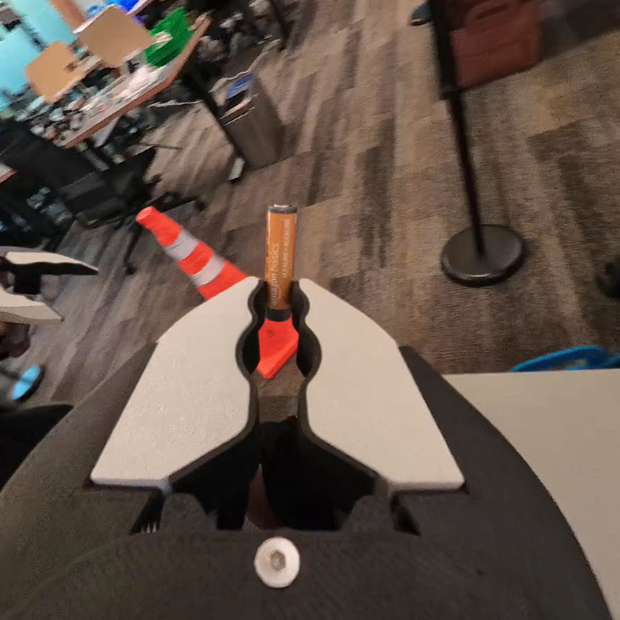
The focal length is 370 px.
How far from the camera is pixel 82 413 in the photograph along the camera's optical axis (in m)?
0.071

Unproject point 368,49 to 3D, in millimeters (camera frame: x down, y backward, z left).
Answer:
(-1759, -2499, -378)

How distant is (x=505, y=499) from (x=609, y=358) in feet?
2.713

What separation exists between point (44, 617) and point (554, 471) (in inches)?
11.72

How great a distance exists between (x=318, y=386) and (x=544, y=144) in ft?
5.541

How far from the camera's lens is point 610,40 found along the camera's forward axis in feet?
5.071

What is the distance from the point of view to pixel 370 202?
166.1 cm

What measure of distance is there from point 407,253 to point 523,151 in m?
0.569

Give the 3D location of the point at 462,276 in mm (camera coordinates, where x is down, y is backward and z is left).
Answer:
(-108, -1215, -479)

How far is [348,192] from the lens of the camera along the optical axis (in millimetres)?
1773

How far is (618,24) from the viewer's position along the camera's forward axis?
1.568m

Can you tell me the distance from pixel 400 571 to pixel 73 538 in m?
0.047

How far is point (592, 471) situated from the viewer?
25.1 cm

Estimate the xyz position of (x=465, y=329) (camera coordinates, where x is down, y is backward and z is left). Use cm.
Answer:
(5.6, -115.8, -46.2)

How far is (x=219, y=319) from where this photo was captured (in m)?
0.102

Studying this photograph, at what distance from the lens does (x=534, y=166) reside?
4.519ft

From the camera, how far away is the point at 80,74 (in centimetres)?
227.6
